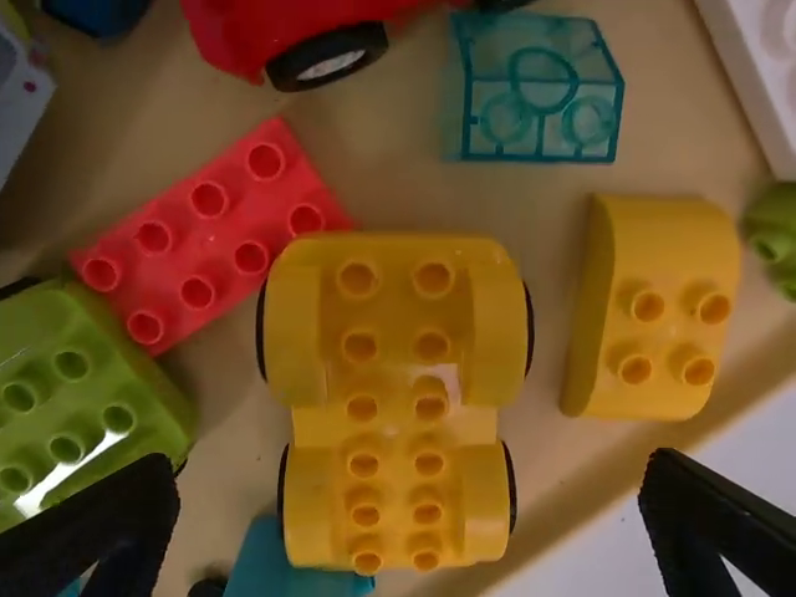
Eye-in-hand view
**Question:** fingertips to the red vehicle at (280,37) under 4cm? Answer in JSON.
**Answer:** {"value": false}

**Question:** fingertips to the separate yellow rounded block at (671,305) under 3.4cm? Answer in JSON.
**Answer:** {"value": false}

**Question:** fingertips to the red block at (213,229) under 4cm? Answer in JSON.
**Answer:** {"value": false}

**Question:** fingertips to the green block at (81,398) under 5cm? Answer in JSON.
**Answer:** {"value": false}

